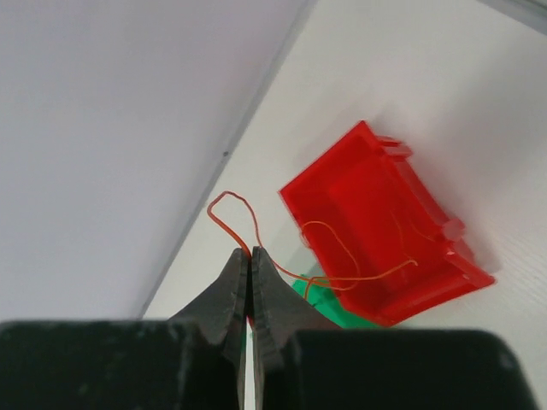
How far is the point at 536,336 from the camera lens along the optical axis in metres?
0.341

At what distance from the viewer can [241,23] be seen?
1.407ft

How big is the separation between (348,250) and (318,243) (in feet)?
0.151

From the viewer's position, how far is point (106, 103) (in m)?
0.388

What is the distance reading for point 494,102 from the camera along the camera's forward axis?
34.2cm

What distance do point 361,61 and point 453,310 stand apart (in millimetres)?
282

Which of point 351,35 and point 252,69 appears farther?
point 252,69

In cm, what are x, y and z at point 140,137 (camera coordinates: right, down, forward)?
(-16.5, -8.4, 45.0)

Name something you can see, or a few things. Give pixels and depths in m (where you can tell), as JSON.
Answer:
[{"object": "red bin", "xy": [336, 196], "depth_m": 0.445}, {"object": "thin red wire", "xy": [225, 228]}]

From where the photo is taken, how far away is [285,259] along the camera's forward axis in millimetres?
507

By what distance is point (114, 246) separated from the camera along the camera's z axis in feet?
1.847

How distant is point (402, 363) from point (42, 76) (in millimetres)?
393

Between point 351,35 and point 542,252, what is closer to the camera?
point 542,252

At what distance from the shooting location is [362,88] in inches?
16.36

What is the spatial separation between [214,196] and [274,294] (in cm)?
49.7

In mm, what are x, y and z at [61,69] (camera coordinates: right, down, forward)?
(-199, -127, 334)

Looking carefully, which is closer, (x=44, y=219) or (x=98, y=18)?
(x=98, y=18)

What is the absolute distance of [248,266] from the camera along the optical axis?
117 mm
